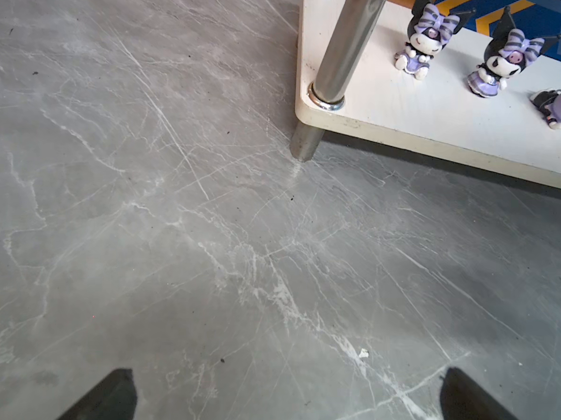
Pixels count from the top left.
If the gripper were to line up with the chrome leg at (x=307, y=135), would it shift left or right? Right!
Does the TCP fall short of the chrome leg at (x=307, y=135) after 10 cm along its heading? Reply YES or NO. YES
